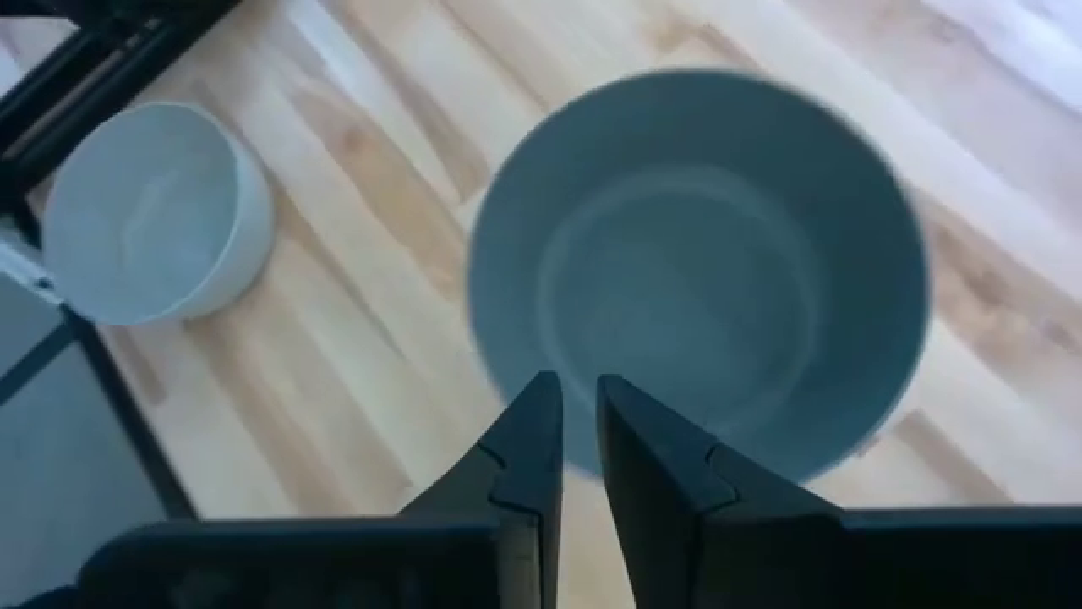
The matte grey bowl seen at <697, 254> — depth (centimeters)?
25.2 centimeters
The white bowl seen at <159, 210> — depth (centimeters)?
43.1 centimeters
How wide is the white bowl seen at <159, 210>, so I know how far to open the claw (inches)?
6.4 inches
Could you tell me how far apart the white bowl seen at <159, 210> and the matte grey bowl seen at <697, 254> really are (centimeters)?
41.7 centimeters
